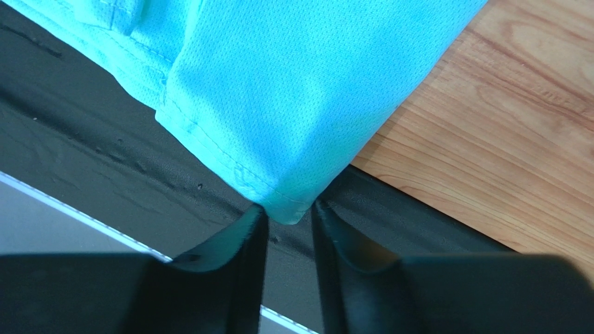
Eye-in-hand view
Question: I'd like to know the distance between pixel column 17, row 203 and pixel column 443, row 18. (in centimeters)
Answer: approx 28.0 cm

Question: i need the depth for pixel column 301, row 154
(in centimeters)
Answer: It's about 12.0 cm away.

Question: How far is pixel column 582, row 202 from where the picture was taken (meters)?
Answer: Looks like 0.122 m.

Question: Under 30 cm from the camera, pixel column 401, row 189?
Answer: yes

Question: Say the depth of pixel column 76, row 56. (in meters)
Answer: About 0.146 m from the camera.

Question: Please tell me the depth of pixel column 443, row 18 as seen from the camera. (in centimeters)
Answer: That's 10.0 cm.

